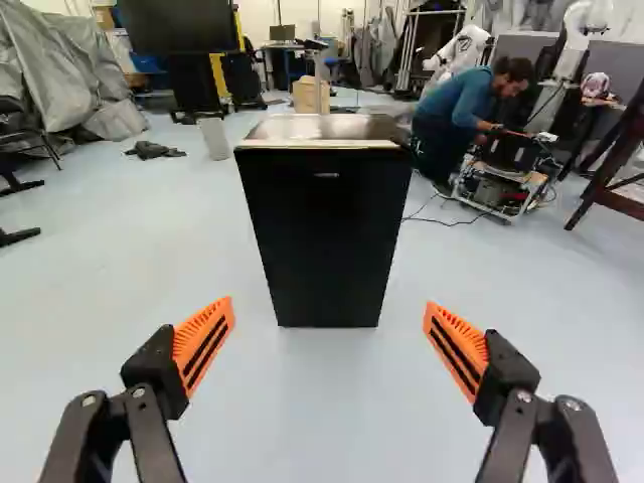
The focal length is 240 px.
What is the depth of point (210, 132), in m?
2.422
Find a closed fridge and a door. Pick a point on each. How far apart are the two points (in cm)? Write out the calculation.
Closed fridge: at (324, 152), depth ≈ 58.4 cm
Door: at (324, 242), depth ≈ 75.4 cm
Difference across the image ≈ 21.2 cm
Depth difference = 75.4 − 58.4 = 17.0 cm
Distance = √(difference across the image² + depth difference²) = √(21.2² + 17.0²) = 27.2 cm
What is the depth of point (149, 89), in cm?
469.1
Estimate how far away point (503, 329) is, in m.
1.084
